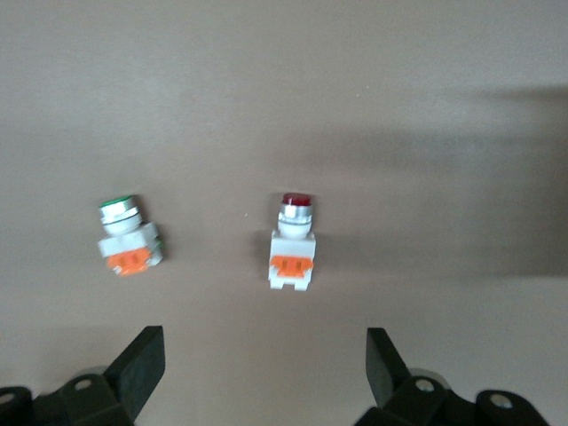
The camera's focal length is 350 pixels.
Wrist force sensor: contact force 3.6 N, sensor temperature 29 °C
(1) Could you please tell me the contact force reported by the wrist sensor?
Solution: 3.6 N
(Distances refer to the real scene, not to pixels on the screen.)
(2) Give an estimate of the distance between pixel 531,159 and pixel 267,196. Answer in a sentence.
Solution: The estimated distance from pixel 267,196 to pixel 531,159 is 0.235 m.
(3) Give me the depth of pixel 11,176. Answer in a sentence.
Solution: In this image, the depth of pixel 11,176 is roughly 0.292 m.
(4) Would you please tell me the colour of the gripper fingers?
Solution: Black
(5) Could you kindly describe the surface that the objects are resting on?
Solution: They are resting on a plain, smooth, greyish-beige surface with some soft shadows.
(6) Is the separation between the red button at 293,244 and the camera under 0.2 m?
Solution: Nope
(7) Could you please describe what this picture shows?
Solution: Two small push-button switches with white and orange bases lie on a plain surface, with the black fingers of a gripper visible at the bottom edge.
